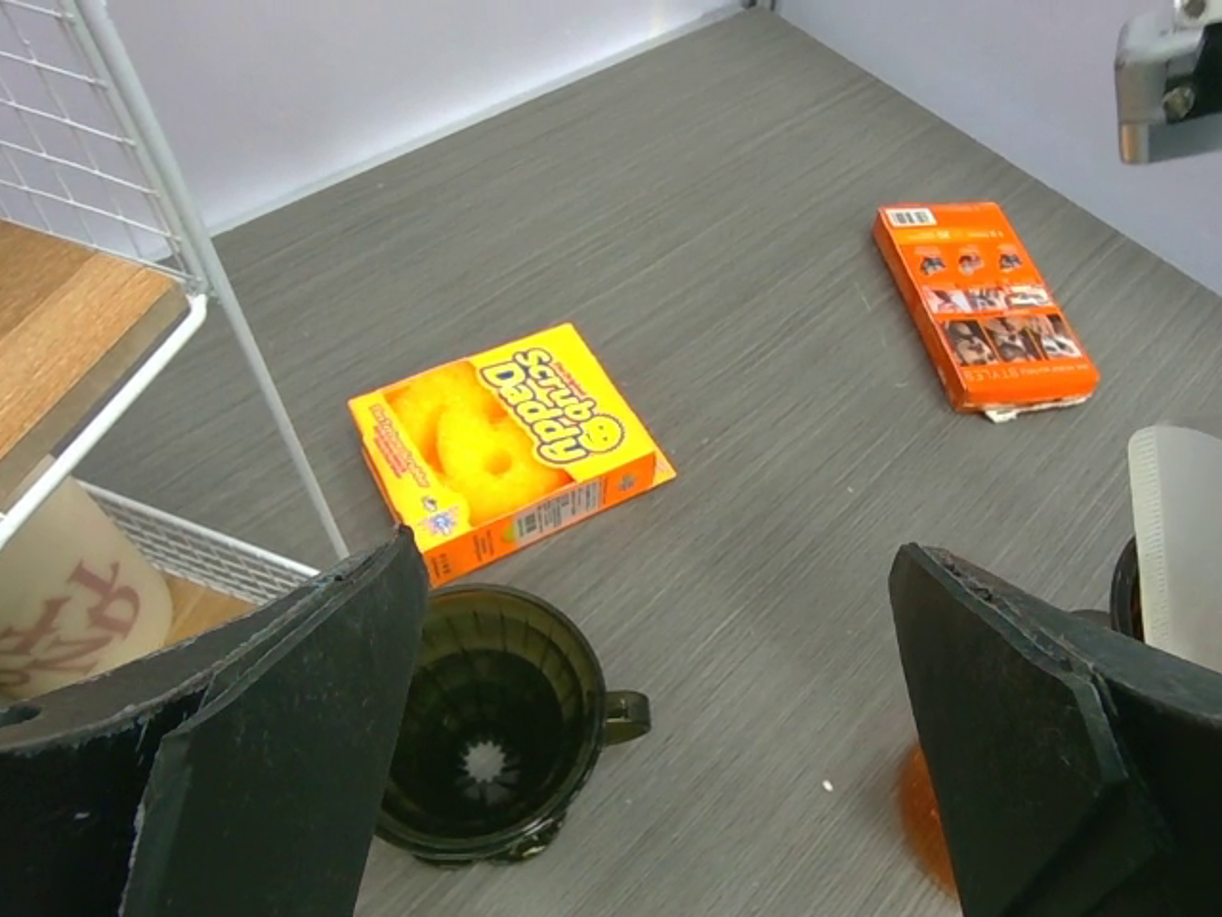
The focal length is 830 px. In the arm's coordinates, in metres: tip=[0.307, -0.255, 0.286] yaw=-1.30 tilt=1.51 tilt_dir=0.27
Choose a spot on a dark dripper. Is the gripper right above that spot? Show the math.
Dark dripper: pixel (485, 717)
Where the gripper would land: (605, 861)
Error right in the picture ~ -0.059 m
Error up in the picture ~ 0.057 m
Picture right, in the arm's axes = (cos(yaw), sin(yaw)) = (cos(-1.30), sin(-1.30)) = (0.267, -0.964)
Picture up, in the arm's axes = (-sin(yaw), cos(yaw)) = (0.964, 0.267)
Move = error right * picture right + error up * picture up = -0.059 * (0.267, -0.964) + 0.057 * (0.964, 0.267) = (0.039, 0.072) m
Goal = tip + move = (0.307, -0.255) + (0.039, 0.072) = (0.346, -0.183) m
Distance to move = sqrt(0.039**2 + 0.072**2) = 0.082 m
Lined up (within 0.02 m)? 0.082 >= 0.02, so no
